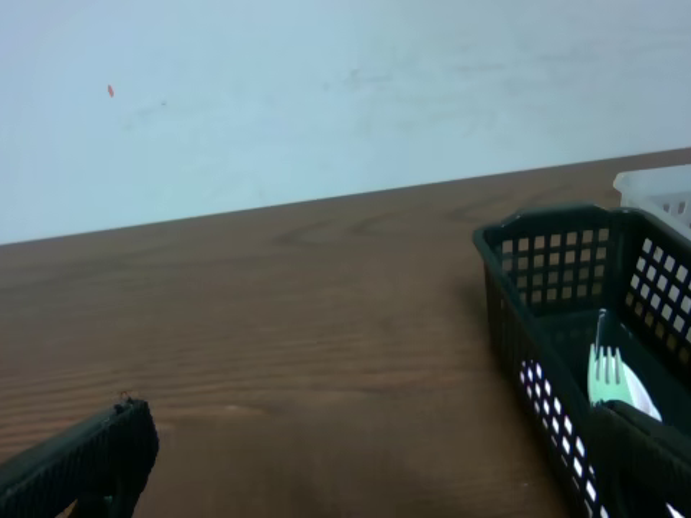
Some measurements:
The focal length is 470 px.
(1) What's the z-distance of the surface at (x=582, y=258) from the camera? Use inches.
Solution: 14 in.
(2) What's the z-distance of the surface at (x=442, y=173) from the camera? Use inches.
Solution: 24 in.
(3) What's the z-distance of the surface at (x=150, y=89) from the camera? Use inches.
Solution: 21 in.
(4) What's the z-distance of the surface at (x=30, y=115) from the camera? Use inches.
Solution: 21 in.
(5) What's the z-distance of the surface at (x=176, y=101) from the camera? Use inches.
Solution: 21 in.
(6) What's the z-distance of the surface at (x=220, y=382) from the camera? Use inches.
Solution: 14 in.
